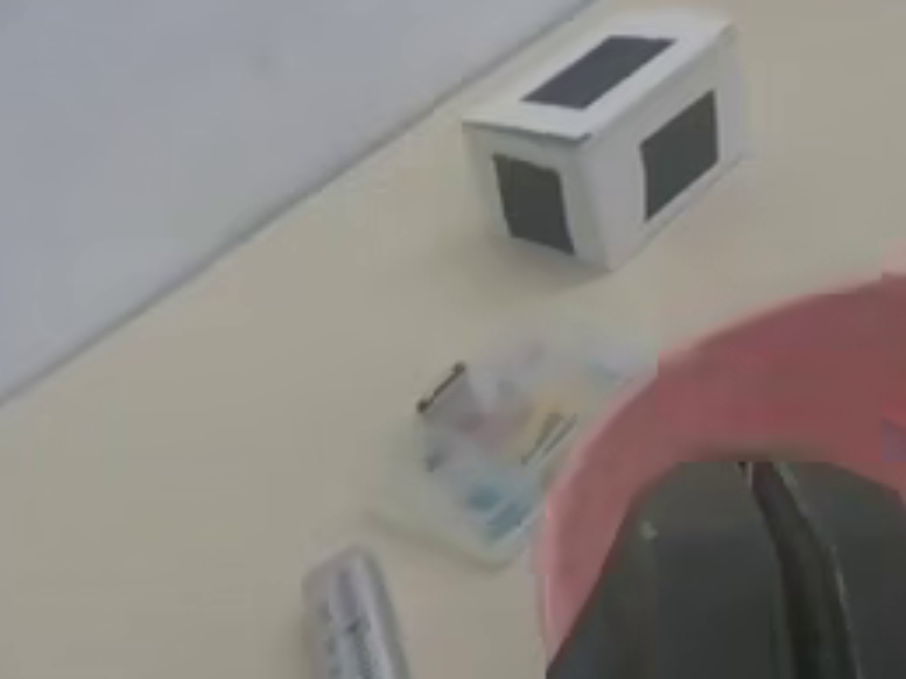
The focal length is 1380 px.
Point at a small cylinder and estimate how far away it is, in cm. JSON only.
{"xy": [362, 656], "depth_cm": 38.4}
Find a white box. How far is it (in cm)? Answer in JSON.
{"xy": [613, 138], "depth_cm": 53.3}
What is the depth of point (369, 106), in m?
0.712
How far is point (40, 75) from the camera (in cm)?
57.7
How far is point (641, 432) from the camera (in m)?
0.253
